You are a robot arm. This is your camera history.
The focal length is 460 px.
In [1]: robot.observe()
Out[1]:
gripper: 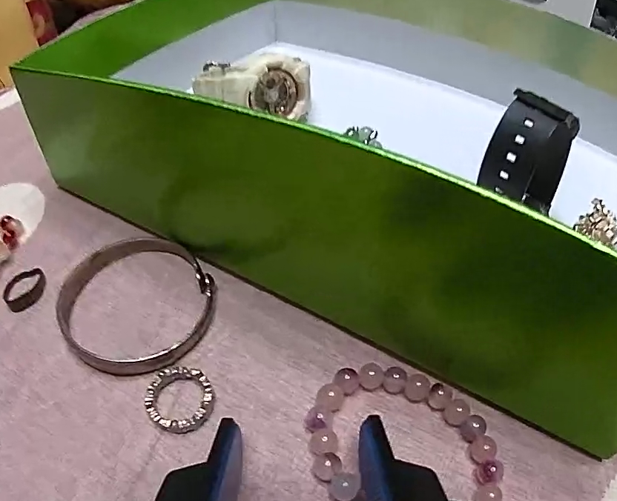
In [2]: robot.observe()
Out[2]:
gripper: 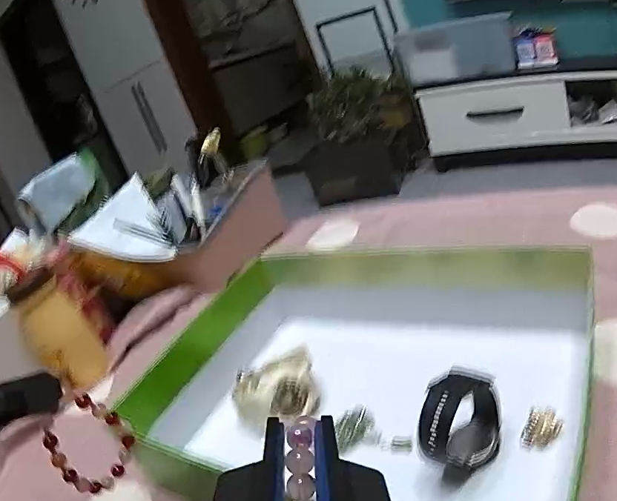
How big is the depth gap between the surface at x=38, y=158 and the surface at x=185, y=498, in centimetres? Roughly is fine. 312
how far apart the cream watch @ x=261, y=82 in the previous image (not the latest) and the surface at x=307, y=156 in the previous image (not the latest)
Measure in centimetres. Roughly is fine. 12
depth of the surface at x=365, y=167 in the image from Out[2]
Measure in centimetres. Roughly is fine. 184
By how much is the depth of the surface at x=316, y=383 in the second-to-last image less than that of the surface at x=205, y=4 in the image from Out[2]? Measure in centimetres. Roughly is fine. 373
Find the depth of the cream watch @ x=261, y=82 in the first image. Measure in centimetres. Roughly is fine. 21
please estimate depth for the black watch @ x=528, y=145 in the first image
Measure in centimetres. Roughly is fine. 13
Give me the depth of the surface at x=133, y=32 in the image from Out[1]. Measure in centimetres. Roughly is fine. 22
